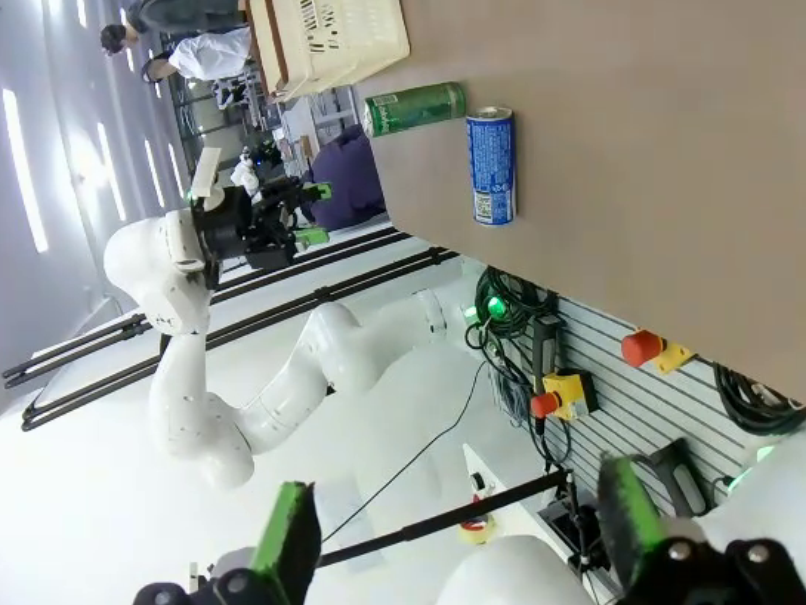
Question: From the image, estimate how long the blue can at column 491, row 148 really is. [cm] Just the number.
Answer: 14.0

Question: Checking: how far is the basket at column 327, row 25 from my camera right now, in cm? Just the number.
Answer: 68.6

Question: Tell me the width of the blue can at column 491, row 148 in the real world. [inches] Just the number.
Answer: 2.0

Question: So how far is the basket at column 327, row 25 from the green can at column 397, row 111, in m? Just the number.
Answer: 0.229

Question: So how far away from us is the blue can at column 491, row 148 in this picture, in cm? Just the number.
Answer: 56.4

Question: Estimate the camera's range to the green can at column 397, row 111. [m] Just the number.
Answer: 0.620

